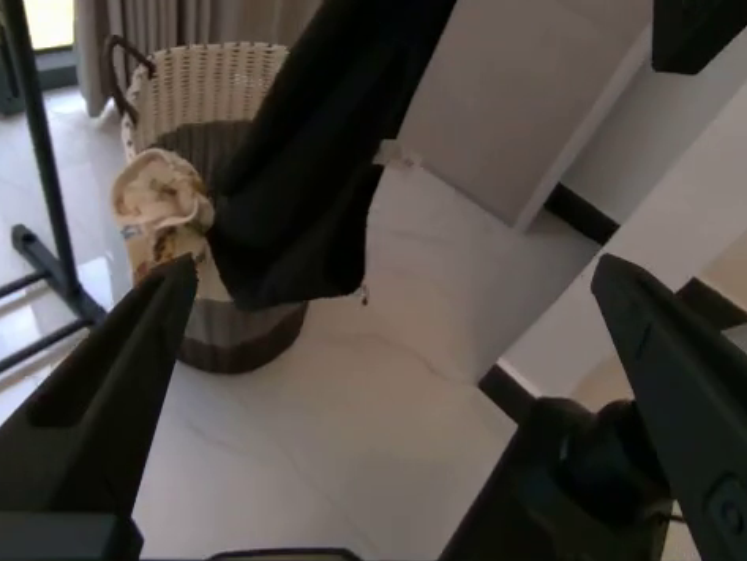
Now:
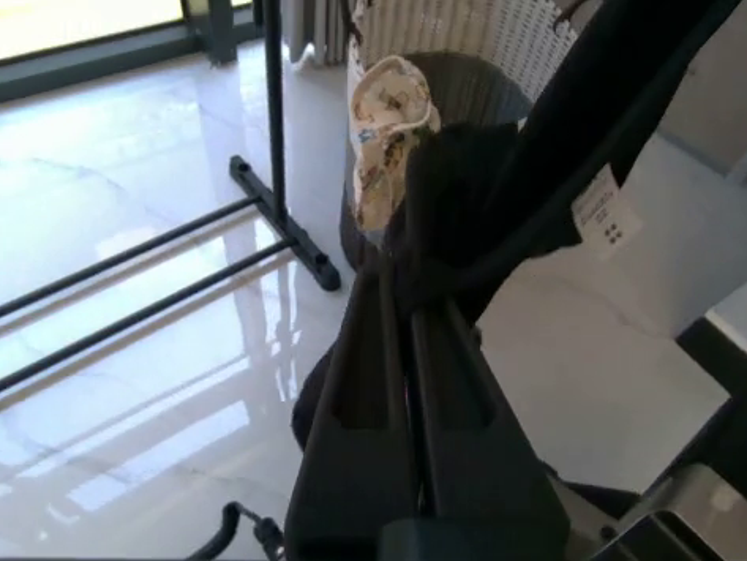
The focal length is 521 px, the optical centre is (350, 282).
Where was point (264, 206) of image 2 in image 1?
[54, 281]
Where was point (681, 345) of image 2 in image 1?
[482, 390]
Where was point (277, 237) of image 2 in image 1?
[71, 317]
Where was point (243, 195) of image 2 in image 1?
[30, 269]
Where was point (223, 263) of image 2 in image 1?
[2, 351]
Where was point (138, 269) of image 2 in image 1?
out of view
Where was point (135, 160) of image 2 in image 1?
out of view
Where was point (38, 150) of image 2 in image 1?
out of view
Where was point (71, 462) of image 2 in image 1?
out of view
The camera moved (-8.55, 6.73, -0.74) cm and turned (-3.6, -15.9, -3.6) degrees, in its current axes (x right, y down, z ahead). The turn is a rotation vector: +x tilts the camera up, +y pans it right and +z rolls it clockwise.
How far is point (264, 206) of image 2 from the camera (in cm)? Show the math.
Same point in image 1: (54, 281)
Lens distortion: small
Without the rotation = (54, 281) rotated by (3.6, 15.9, 3.6) degrees = (224, 237)
Disparity in x = 224 - 264 = -40 px
Pixels from centre = 224 - 350 = -126 px
Depth = (focal length × move right - pixels from centre × move ahead) / disparity = (521 × (-8.55) - (-126) × (-0.74)) / (-40) = (-4454.55 - 93.24) / (-40) = -4547.79 / (-40) = 113.7 cm
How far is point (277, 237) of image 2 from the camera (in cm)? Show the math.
Same point in image 1: (71, 317)
Lens distortion: small
Without the rotation = (71, 317) rotated by (3.6, 15.9, 3.6) degrees = (236, 271)
Disparity in x = 236 - 277 = -41 px
Pixels from centre = 236 - 350 = -114 px
Depth = (focal length × move right - pixels from centre × move ahead) / disparity = (521 × (-8.55) - (-114) × (-0.74)) / (-41) = (-4454.55 - 84.36) / (-41) = -4538.91 / (-41) = 110.7 cm
